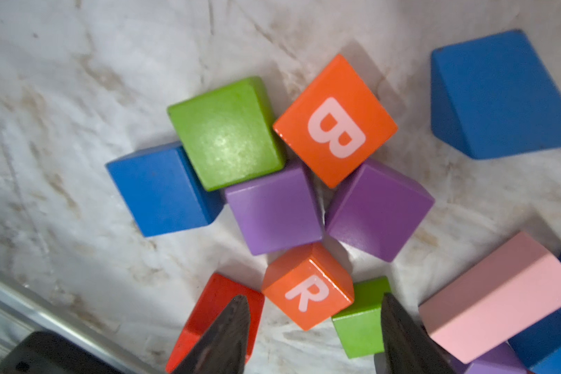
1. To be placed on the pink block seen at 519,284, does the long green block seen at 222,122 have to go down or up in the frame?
Down.
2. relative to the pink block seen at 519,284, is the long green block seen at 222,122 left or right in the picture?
Left.
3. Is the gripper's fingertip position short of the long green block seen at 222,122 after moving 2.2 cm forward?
No.
